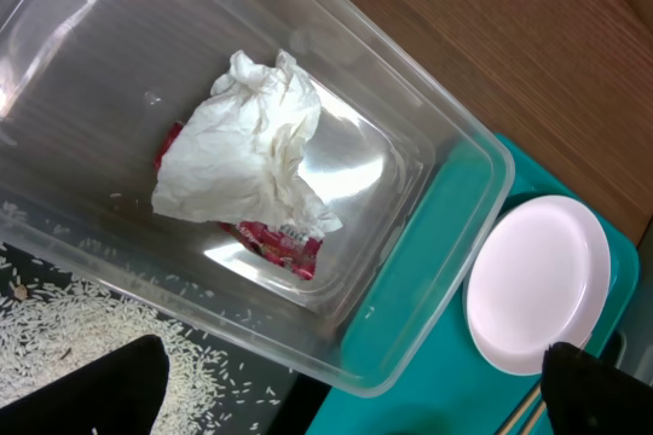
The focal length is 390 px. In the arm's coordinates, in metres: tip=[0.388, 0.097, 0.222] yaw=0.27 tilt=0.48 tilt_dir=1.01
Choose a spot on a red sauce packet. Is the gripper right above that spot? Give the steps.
Red sauce packet: at (287, 248)
Where the gripper would land: (260, 232)
Offset right in the image: about 0.018 m
Offset up in the image: about -0.012 m
Image right, in the arm's axes = (cos(yaw), sin(yaw)) = (cos(0.27), sin(0.27)) = (0.964, 0.267)
Image up, in the arm's axes = (-sin(yaw), cos(yaw)) = (-0.267, 0.964)
Move = offset right * image right + offset up * image up = 0.018 * (0.964, 0.267) + (-0.012) * (-0.267, 0.964) = (0.021, -0.007) m
Goal = tip + move = (0.388, 0.097) + (0.021, -0.007) = (0.409, 0.090) m
Length of the move = sqrt(0.021^2 + (-0.007)^2) = 0.022 m
Lined up (within 0.02 m)? 0.022 >= 0.02, so no
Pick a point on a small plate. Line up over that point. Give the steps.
Small plate: at (537, 284)
Where the gripper would land: (260, 232)
Offset right in the image: about 0.291 m
Offset up in the image: about -0.080 m
Image right, in the arm's axes = (cos(yaw), sin(yaw)) = (cos(0.27), sin(0.27)) = (0.964, 0.267)
Image up, in the arm's axes = (-sin(yaw), cos(yaw)) = (-0.267, 0.964)
Move = offset right * image right + offset up * image up = 0.291 * (0.964, 0.267) + (-0.080) * (-0.267, 0.964) = (0.302, 0.001) m
Goal = tip + move = (0.388, 0.097) + (0.302, 0.001) = (0.690, 0.098) m
Length of the move = sqrt(0.302^2 + 0.001^2) = 0.302 m
Lined up before the move (within 0.02 m)? 0.302 >= 0.02, so no
